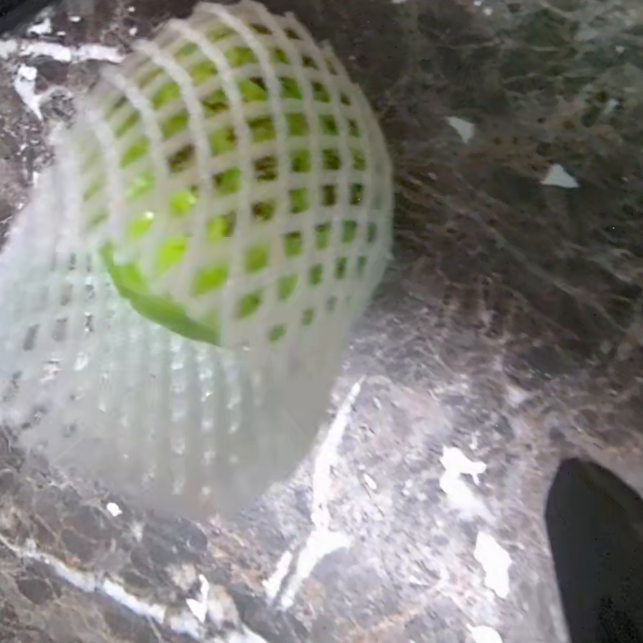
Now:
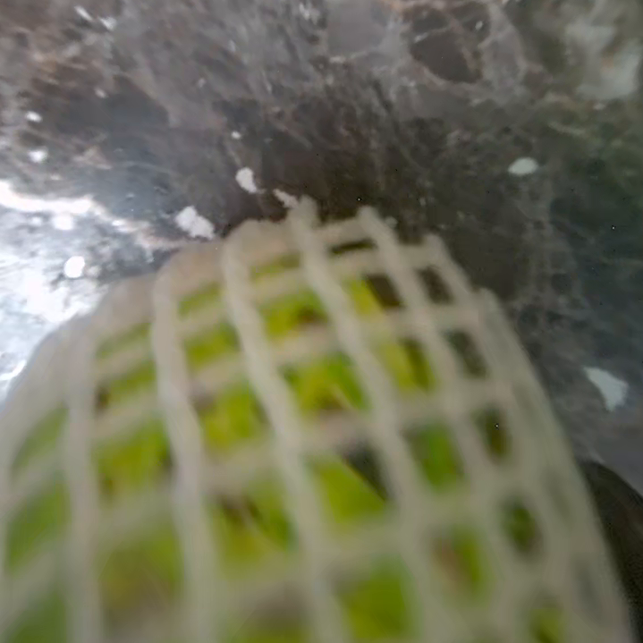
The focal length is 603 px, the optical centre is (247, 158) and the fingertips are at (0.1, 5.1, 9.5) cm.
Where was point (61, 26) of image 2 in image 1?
out of view
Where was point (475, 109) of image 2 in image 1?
out of view
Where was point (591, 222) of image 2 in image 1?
[441, 25]
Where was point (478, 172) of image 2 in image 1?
[374, 4]
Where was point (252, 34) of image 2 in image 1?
out of view
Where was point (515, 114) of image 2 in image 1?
out of view
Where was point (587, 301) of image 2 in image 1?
[443, 74]
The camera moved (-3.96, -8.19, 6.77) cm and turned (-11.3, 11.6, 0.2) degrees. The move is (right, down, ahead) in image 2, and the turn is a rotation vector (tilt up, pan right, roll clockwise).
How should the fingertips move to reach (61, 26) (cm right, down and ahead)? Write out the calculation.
Match in image 1: out of view, so can't triangulate
Estimated depth ~ 11.8 cm
Right of the camera ~ -3.6 cm
Down from the camera ~ -2.4 cm
From the fingertips = (right, down, depth) - fingertips = (-3.6, -2.4, 11.8) - (0.1, 5.1, 9.5) = (-3.7, -7.5, 2.3) cm
Is that point where the fingertips would close? no
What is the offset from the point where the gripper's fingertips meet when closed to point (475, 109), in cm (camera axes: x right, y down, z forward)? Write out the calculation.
Match in image 1: out of view, so can't triangulate
Estimated depth ~ 10.7 cm
Right of the camera = (x - centre x) * depth / focal length = (475 - 247) * 10.7 / 603 = 4.0 cm
Down from the camera = (y - centre y) * depth / focal length = (109 - 158) * 10.7 / 603 = -0.9 cm
From the fingertips = (right, down, depth) - fingertips = (4.0, -0.9, 10.7) - (0.1, 5.1, 9.5) = (3.9, -6.0, 1.2) cm
Is that point where the fingertips would close? no
